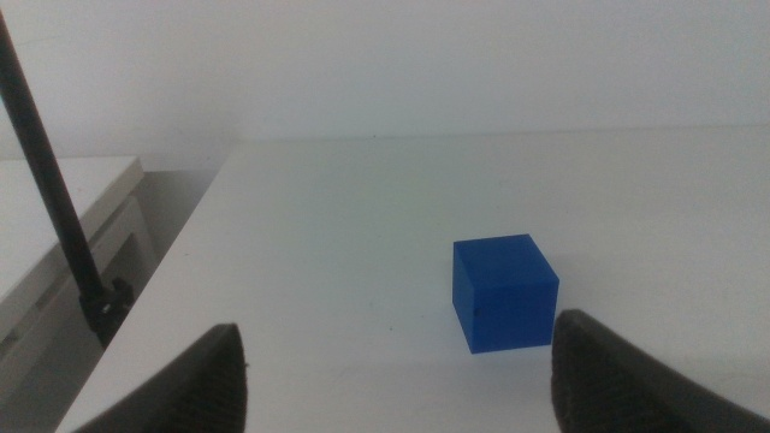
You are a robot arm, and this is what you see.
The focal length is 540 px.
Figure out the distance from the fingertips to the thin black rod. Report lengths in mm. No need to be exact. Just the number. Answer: 422
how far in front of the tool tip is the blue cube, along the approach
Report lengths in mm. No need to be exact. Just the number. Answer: 170
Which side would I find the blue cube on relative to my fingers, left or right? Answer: right
